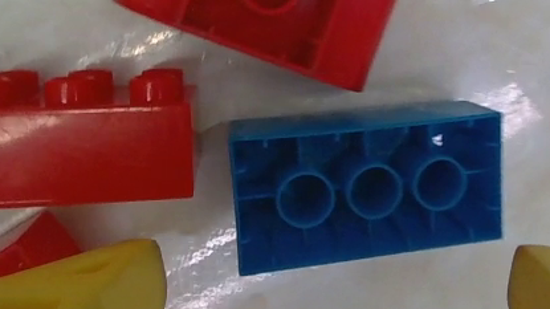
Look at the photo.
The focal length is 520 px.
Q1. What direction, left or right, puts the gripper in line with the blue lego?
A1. right

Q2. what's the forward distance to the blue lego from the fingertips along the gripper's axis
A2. 31 mm

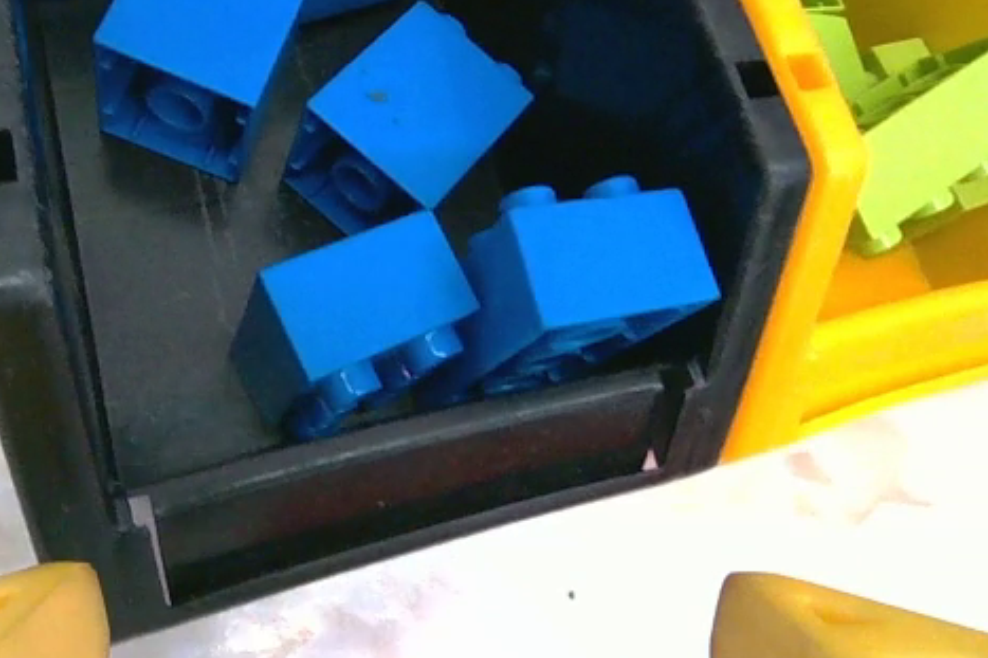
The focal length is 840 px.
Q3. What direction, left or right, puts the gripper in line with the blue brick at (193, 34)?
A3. left

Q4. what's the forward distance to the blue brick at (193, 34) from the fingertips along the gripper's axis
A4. 92 mm

